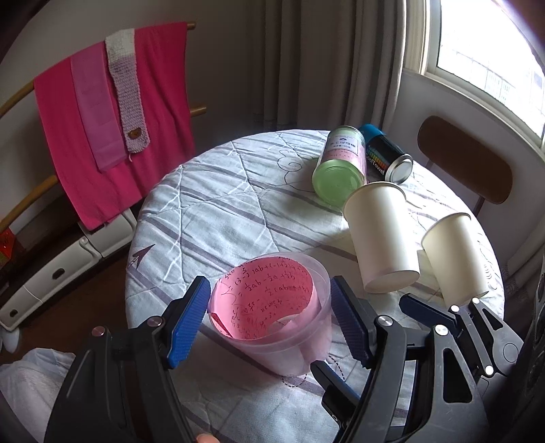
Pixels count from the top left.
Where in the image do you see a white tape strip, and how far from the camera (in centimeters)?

Not in frame.

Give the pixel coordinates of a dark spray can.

x=388, y=157

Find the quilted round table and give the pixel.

x=218, y=218

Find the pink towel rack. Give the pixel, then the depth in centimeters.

x=112, y=112, 59 cm

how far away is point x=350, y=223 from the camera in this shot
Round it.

19 cm.

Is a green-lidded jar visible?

Yep.

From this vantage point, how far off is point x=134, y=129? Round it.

69 cm.

